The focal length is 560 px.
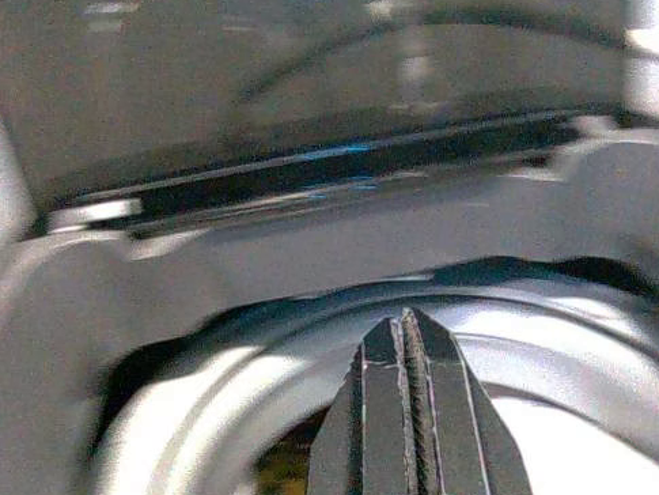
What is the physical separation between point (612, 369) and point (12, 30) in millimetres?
466

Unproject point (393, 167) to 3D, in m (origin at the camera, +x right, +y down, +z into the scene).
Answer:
(0.044, -0.055, 0.385)

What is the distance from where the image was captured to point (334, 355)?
0.458 m

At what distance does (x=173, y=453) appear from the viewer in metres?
0.397

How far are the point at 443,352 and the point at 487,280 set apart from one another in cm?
37.5

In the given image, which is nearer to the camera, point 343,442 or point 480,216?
point 343,442

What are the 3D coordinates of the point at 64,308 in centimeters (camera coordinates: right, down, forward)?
(-16.3, 3.7, 34.0)

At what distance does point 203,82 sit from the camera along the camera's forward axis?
0.355 metres

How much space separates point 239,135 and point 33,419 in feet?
0.693

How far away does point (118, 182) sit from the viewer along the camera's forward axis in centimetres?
36.8

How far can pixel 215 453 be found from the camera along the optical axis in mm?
422

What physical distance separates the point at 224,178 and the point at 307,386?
0.192 metres

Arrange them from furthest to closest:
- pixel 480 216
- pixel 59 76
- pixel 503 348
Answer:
pixel 503 348, pixel 480 216, pixel 59 76

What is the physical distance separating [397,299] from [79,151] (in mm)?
254

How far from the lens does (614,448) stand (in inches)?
16.98

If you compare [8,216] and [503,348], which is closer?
[8,216]

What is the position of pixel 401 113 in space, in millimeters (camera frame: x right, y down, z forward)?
(50, -94, 391)

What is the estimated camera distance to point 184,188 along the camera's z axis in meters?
0.369

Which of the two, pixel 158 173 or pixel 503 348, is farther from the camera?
pixel 503 348

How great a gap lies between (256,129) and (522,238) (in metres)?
0.209

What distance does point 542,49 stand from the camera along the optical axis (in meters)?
0.388

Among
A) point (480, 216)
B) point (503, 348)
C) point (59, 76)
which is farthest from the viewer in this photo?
point (503, 348)

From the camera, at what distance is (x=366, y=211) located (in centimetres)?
38.4
